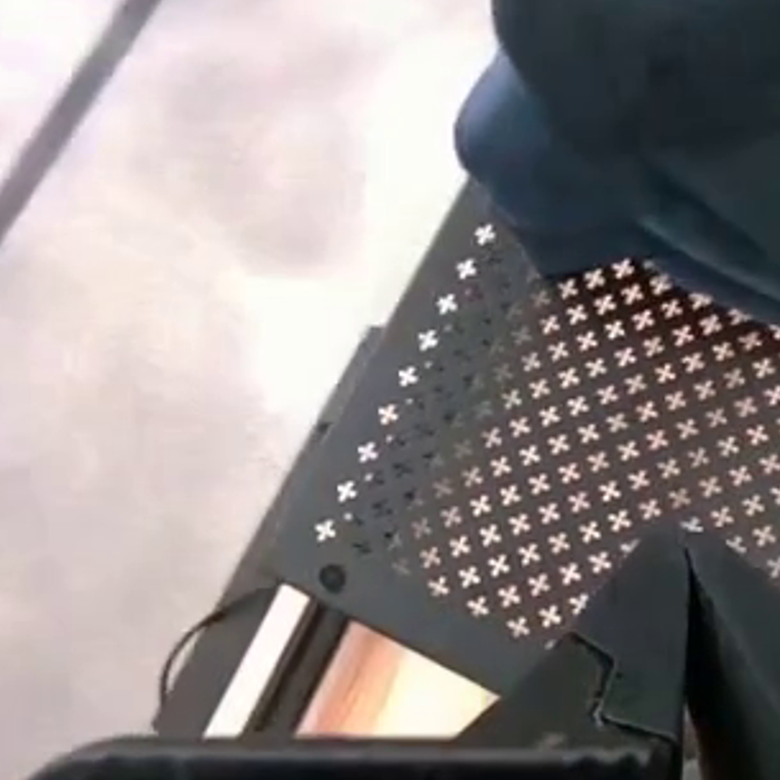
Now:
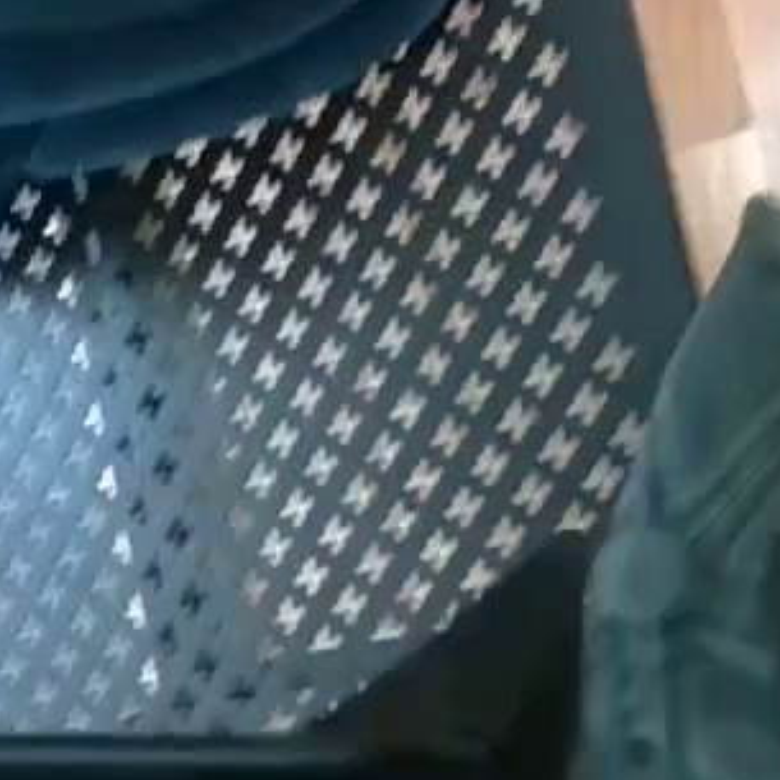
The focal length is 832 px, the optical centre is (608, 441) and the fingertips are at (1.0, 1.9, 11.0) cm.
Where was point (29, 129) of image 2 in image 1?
[670, 250]
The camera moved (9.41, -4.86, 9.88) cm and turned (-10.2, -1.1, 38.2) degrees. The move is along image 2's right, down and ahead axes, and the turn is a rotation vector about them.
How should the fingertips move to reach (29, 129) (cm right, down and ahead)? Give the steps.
Same point in image 1: (670, 250)
Lens distortion: small
Corrected for the turn = (670, 250) rotated by (10.2, 1.1, -38.2) degrees = (500, 94)
Disparity in x = 500 - 29 = 471 px
Pixels from centre = 500 - 608 = -108 px
Depth = (focal length × move right - pixels from centre × move ahead) / disparity = (832 × 9.41 - (-108) × 9.88) / 471 = (7829.12 - (-1067.04)) / 471 = 8896.16 / 471 = 18.9 cm
Right of the camera ≈ -13.4 cm
Down from the camera ≈ -7.2 cm
Offset = (right, down, depth) - fingertips = (-13.4, -7.2, 18.9) - (1.0, 1.9, 11.0) = (-14.4, -9.1, 7.9) cm
Would closing now pinch that exact spot? no
